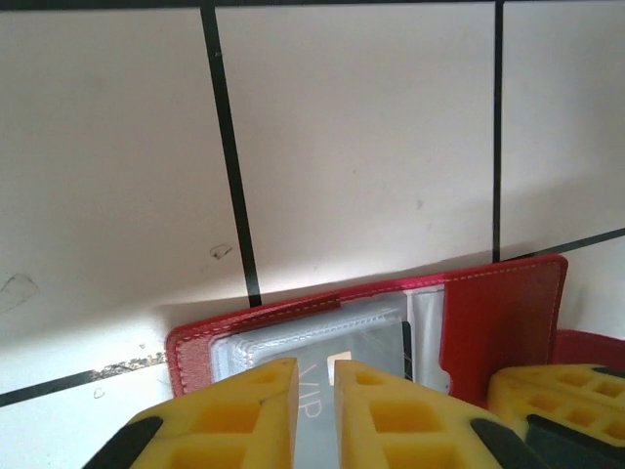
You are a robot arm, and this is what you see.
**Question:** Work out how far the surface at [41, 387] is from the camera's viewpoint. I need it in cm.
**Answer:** About 11.1 cm.

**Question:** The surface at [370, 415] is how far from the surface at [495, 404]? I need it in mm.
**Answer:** About 117 mm.

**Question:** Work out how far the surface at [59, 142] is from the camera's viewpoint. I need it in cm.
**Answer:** About 9.9 cm.

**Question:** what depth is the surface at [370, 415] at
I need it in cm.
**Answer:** About 6.5 cm.

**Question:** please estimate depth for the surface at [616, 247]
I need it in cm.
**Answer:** About 18.2 cm.

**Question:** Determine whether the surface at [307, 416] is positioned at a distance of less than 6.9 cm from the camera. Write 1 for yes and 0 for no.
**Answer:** 0

